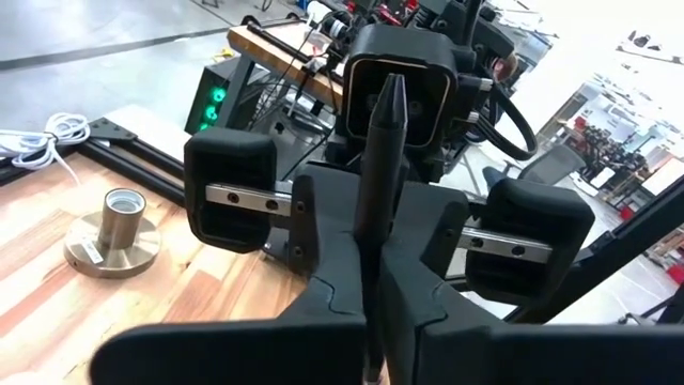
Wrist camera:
Out of point (533, 370) and point (611, 76), the one further from the camera is point (611, 76).
Measured point to point, point (611, 76) and point (533, 370) are 5.73 metres apart.
Point (470, 306) lies at roughly 0.06 metres from the camera.
